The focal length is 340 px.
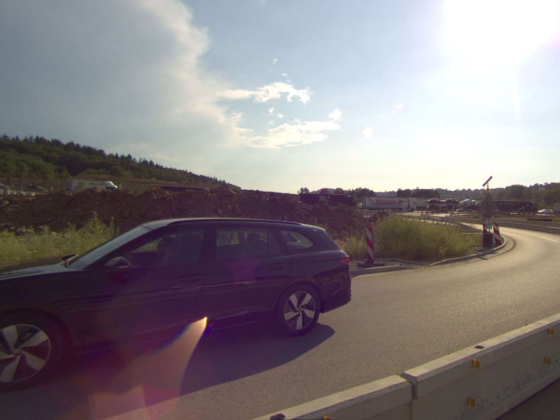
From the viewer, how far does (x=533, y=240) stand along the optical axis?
1948 cm

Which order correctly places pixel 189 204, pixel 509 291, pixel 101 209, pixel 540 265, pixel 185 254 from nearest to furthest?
1. pixel 185 254
2. pixel 509 291
3. pixel 540 265
4. pixel 101 209
5. pixel 189 204

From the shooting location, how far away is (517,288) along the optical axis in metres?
7.04

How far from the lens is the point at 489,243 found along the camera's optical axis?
17.4m

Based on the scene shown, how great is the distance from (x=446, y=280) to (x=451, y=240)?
549cm

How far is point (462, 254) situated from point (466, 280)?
5242 mm

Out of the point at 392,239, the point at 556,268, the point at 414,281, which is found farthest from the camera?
the point at 392,239

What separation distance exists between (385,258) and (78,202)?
48.5ft

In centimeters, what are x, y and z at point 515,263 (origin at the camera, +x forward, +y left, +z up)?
(1090, -776, -168)

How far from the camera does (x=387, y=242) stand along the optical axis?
42.2ft

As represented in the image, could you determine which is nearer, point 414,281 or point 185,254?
point 185,254

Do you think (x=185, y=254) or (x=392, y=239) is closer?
(x=185, y=254)

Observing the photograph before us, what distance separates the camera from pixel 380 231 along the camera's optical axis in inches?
520

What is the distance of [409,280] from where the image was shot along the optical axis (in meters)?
8.00

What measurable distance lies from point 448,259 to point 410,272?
3469 mm

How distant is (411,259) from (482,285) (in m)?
4.43

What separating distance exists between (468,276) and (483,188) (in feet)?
40.8

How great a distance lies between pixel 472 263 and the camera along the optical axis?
10787 mm

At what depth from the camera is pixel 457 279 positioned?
8.24 meters

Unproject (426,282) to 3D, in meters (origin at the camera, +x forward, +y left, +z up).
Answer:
(7.74, -3.38, -1.60)

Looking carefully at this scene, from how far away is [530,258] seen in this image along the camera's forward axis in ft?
39.5

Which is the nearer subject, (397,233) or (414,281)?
(414,281)

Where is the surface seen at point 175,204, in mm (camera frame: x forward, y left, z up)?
(17763, 5265, 275)
